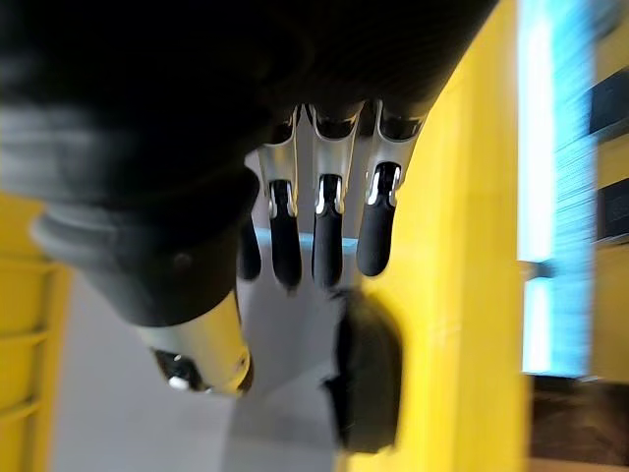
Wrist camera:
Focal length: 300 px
As far as I can tell, the point at (263, 167) is 5.6 inches from the camera.
As far as I can tell, the point at (177, 267) is 2.9 inches from the camera.
As far as I can tell, the point at (127, 289) is 3.0 inches from the camera.
As far as I can tell, the point at (451, 306) is 8.2 inches from the camera.
As far as I can tell, the point at (185, 277) is 3.1 inches from the camera.
As far as I can tell, the point at (399, 69) is 2.7 inches from the camera.
As far as I can tell, the point at (117, 266) is 2.7 inches from the camera.
The straight-line distance between the point at (117, 266) and the point at (263, 167) is 3.4 inches.
